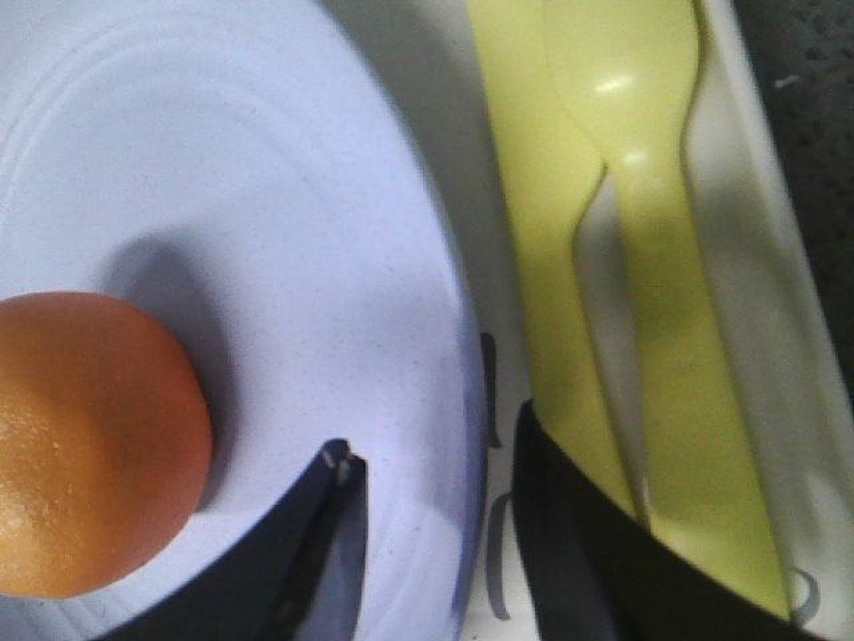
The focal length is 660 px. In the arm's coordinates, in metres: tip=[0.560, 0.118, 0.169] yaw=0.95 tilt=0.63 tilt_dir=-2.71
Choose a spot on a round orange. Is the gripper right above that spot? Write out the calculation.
Round orange: at (104, 421)
Where the gripper would land: (493, 455)
Gap right in the picture ≈ -0.072 m
Gap up in the picture ≈ 0.008 m
Picture right, in the arm's axes = (cos(yaw), sin(yaw)) = (cos(0.95), sin(0.95)) = (0.582, 0.813)
Picture up, in the arm's axes = (-sin(yaw), cos(yaw)) = (-0.813, 0.582)
Move = gap right * picture right + gap up * picture up = -0.072 * (0.582, 0.813) + 0.008 * (-0.813, 0.582) = (-0.048, -0.054) m
Target = tip + move = (0.560, 0.118) + (-0.048, -0.054) = (0.512, 0.064) m
Distance to move = sqrt((-0.048)^2 + (-0.054)^2) = 0.072 m
Lined up (within 0.02 m)? 0.072 >= 0.02, so no
